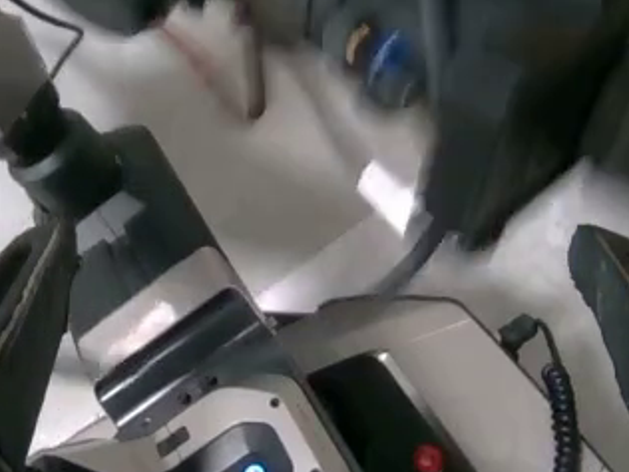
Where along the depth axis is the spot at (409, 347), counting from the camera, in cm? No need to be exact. 70 centimeters
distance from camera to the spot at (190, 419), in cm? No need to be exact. 52 centimeters
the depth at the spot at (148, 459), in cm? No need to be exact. 50 centimeters
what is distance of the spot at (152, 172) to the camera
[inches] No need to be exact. 26 inches
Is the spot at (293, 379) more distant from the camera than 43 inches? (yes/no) no
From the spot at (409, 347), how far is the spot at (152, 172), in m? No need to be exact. 0.33 meters
